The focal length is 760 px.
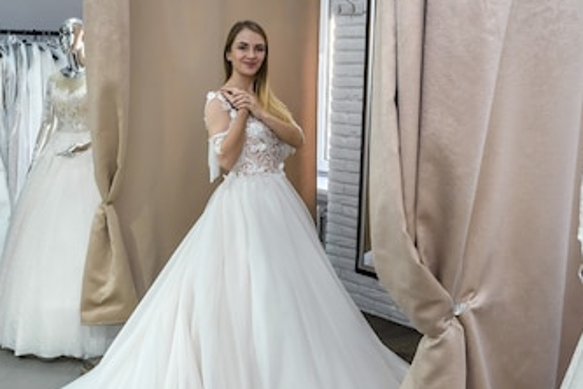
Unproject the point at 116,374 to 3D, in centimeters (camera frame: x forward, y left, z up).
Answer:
(274, 65, -67)

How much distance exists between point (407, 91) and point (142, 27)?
1.84 meters

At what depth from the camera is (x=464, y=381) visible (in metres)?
2.16

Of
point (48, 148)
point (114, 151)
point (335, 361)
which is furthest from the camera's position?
point (48, 148)

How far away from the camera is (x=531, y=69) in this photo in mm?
2272

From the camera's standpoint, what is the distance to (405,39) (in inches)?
79.7

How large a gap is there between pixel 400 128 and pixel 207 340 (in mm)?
1085

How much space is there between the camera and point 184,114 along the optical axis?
3704mm

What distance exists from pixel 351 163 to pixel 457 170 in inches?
86.9

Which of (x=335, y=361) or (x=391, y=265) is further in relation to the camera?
(x=335, y=361)

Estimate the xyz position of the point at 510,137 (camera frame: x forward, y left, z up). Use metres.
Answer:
(2.28, -0.63, 0.16)

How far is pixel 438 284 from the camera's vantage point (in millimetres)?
2085

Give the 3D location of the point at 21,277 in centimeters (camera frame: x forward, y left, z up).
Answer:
(403, 148, -45)

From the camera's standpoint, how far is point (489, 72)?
81.9 inches

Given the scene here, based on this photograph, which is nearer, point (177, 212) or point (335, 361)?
point (335, 361)

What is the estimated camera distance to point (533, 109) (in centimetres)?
229

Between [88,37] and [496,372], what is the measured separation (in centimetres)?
214

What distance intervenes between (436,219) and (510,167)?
1.10ft

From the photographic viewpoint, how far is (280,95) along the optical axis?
3.99 metres

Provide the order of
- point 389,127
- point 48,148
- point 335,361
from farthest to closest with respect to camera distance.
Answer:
point 48,148
point 335,361
point 389,127

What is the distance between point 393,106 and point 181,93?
1.83 m

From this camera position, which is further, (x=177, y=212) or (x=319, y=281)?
(x=177, y=212)

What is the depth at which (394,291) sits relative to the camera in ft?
6.95
